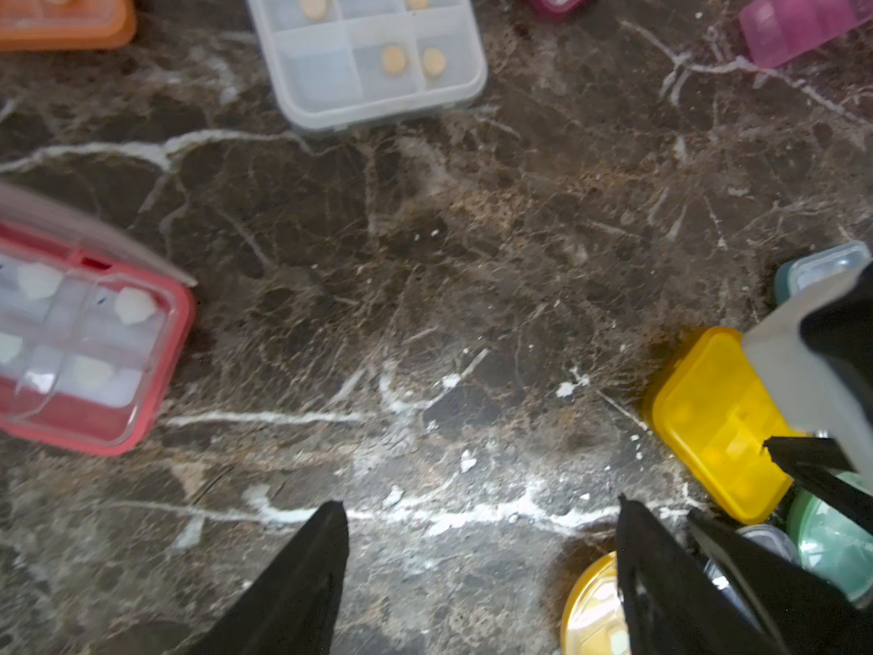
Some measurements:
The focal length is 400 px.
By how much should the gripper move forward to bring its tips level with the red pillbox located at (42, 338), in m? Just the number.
0.069
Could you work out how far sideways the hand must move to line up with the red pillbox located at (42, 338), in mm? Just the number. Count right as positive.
-170
